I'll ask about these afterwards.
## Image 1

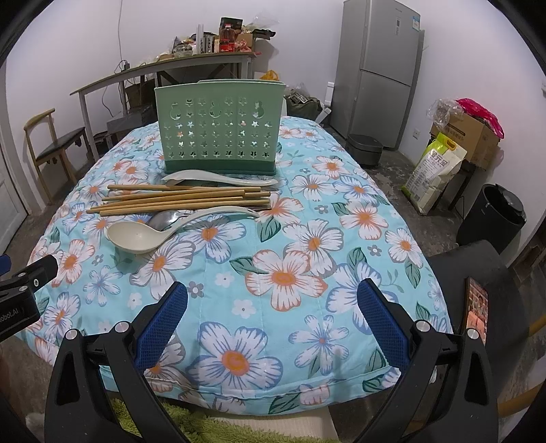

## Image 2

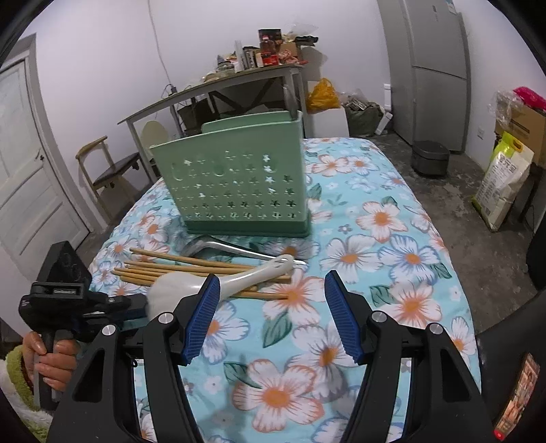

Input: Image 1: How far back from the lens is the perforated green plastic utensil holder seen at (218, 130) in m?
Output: About 0.27 metres.
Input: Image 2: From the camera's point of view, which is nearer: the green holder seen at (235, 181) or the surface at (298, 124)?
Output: The surface at (298, 124) is the nearer one.
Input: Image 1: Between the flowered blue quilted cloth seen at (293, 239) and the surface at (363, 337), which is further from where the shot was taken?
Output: The flowered blue quilted cloth seen at (293, 239) is the farther one.
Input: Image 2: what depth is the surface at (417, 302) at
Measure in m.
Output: It's about 0.15 metres away.
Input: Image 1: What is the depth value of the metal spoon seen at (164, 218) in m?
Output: About 0.23 metres from the camera.
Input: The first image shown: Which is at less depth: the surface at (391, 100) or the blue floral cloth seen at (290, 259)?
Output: The blue floral cloth seen at (290, 259), I think.
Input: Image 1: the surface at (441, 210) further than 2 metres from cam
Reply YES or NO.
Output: NO
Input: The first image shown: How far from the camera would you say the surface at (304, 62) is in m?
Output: The depth is 1.71 metres.
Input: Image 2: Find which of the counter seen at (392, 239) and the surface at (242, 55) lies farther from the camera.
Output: Looks like the surface at (242, 55).
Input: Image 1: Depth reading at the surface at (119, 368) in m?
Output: It's roughly 0.04 metres from the lens.
